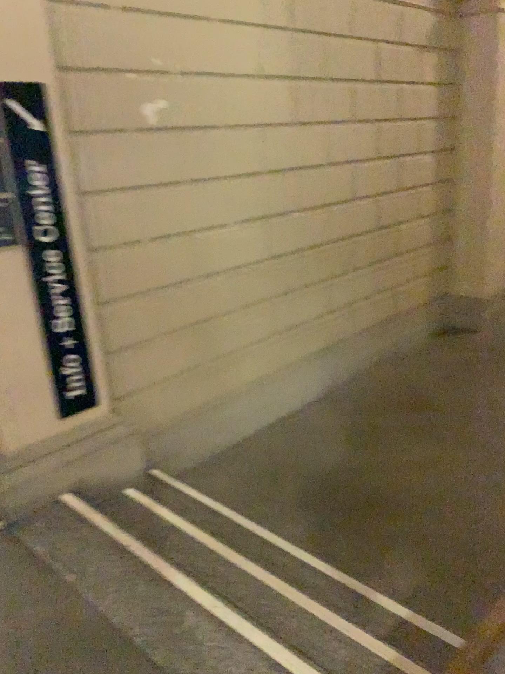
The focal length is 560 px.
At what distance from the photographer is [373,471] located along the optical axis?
3.43 metres

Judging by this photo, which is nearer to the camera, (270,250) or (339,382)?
(270,250)

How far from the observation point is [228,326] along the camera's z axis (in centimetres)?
370

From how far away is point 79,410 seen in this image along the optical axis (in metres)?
2.81

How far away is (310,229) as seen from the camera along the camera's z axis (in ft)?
13.5

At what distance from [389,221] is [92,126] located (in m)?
2.90

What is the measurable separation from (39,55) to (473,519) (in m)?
3.01

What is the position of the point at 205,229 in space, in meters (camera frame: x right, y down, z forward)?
(-0.29, -0.64, 3.40)

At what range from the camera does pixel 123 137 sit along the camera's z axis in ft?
9.45

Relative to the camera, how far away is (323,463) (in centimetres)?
357

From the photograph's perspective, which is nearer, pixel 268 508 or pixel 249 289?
pixel 268 508

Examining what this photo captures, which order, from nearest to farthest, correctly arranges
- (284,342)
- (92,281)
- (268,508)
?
(92,281) < (268,508) < (284,342)

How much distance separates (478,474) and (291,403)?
145 cm

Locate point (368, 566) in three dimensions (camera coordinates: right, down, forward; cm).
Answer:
(54, 109, 266)

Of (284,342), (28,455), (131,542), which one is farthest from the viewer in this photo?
(284,342)

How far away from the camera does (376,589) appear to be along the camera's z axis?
8.13 feet

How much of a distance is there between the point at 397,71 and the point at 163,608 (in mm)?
4310

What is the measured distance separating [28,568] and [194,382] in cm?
157

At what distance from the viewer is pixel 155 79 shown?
116 inches

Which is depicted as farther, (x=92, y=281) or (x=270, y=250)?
(x=270, y=250)

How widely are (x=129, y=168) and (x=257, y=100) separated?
107 cm

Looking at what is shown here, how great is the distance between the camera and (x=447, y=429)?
3854 millimetres

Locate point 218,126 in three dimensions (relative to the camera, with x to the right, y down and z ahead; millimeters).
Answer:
(-208, -1230, 3324)
